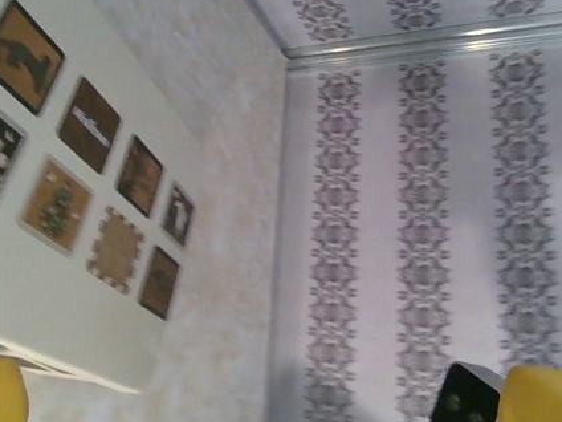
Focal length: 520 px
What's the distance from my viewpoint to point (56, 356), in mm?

247 mm

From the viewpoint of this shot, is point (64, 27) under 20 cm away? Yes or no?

No

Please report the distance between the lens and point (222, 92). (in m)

0.613 m

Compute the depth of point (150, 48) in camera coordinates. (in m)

0.472 m

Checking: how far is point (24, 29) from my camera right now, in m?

0.228 m

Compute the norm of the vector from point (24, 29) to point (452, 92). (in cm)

69.5 cm

